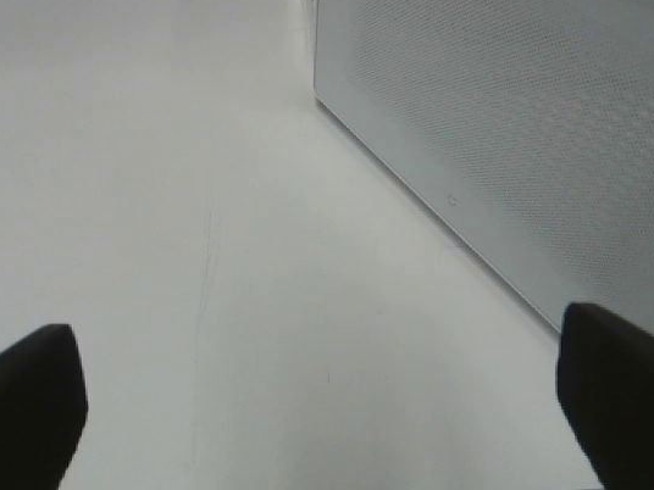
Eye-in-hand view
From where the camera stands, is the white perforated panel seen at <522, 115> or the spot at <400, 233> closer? the white perforated panel seen at <522, 115>
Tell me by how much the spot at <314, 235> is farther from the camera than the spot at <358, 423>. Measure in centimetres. 8.4 cm
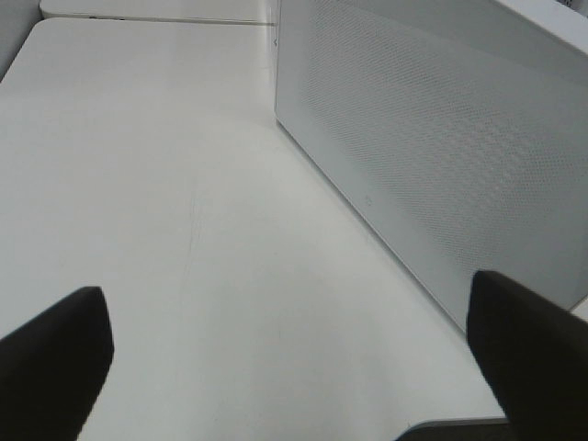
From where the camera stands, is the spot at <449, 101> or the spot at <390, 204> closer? the spot at <449, 101>
